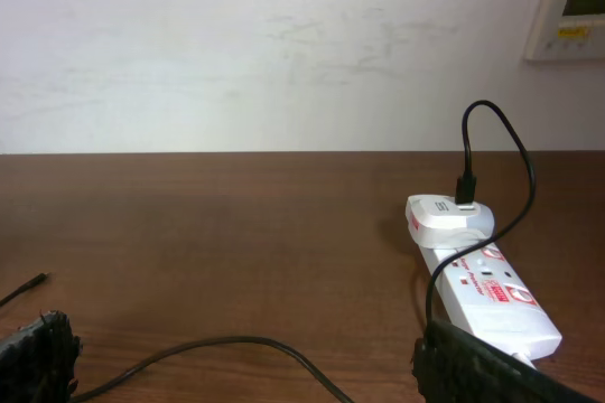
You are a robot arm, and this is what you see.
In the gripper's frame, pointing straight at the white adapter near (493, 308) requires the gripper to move down.
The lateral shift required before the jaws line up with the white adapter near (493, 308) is 18.6 cm right.
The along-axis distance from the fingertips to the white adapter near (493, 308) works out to 14.8 cm.
